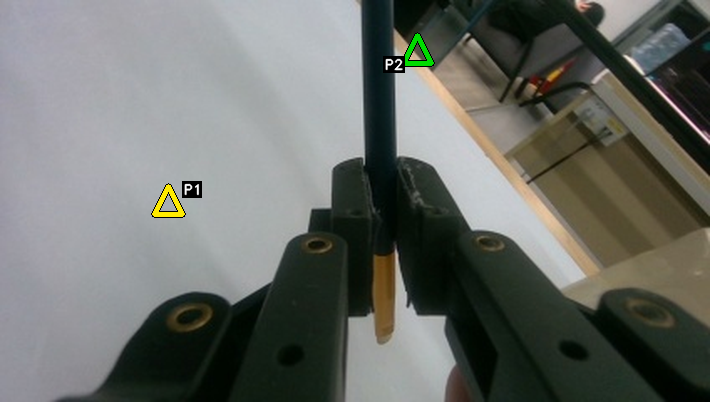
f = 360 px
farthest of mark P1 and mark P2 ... mark P2
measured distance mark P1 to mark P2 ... 1661 mm
